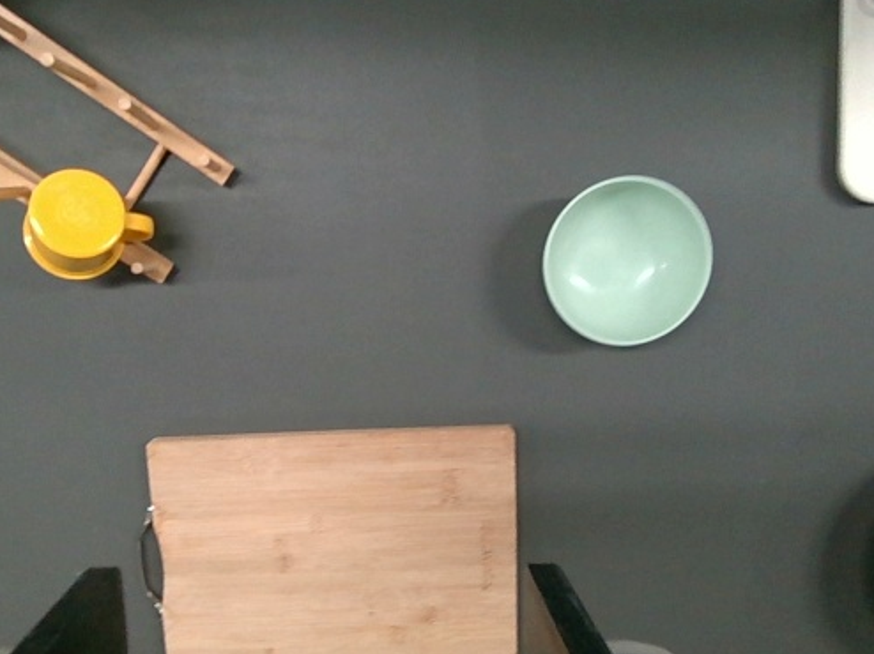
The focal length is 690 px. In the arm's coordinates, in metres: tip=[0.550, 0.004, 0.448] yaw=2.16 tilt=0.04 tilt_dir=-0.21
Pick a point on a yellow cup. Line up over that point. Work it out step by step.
Yellow cup: at (78, 227)
Going straight down, the gripper lands at: (372, 361)
Gap right in the picture ≈ -0.210 m
Gap up in the picture ≈ 0.116 m
Picture right, in the arm's axes = (cos(yaw), sin(yaw)) = (cos(2.16), sin(2.16)) = (-0.556, 0.831)
Picture up, in the arm's axes = (-sin(yaw), cos(yaw)) = (-0.831, -0.556)
Move = gap right × picture right + gap up × picture up = -0.210 × (-0.556, 0.831) + 0.116 × (-0.831, -0.556) = (0.020, -0.239) m
Goal = tip + move = (0.550, 0.004) + (0.020, -0.239) = (0.570, -0.235) m
Length of the move = √(0.020² + (-0.239)²) = 0.240 m
Lined up already (within 0.02 m)? 0.240 ≥ 0.02, so no
